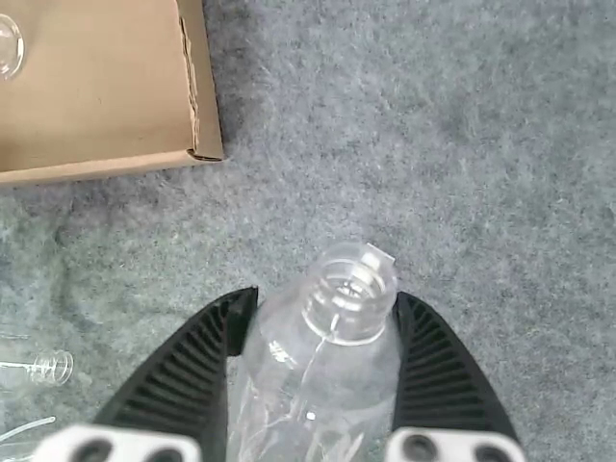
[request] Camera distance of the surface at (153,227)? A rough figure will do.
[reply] Approx. 10 in
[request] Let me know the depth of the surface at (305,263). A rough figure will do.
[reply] Approx. 10 in
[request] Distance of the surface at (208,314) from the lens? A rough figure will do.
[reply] Approx. 5 in
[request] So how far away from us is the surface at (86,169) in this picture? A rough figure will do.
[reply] Approx. 8 in
